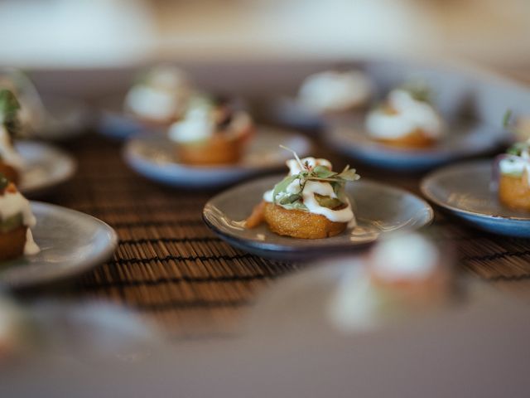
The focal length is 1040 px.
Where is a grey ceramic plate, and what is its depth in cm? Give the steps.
Pixel: (322, 298)
Opposite edges: (255, 305), (501, 295)
Size in pixels = sqrt((501 - 255)^2 + (305 - 295)^2) = 246 px
Actual size ≈ 9.5 cm
Depth = focal length * actual size / size in pixels = 1040 * 9.5 / 246 = 40.2 cm
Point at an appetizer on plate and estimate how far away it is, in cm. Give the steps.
Pixel: (392, 283)
Opposite edges: (330, 317), (445, 259)
Size in pixels = sqrt((445 - 330)^2 + (317 - 259)^2) = 129 px
Actual size ≈ 4.9 cm
Depth = focal length * actual size / size in pixels = 1040 * 4.9 / 129 = 39.5 cm
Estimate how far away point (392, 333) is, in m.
0.38
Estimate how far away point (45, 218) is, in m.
0.52
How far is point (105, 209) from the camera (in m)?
0.59
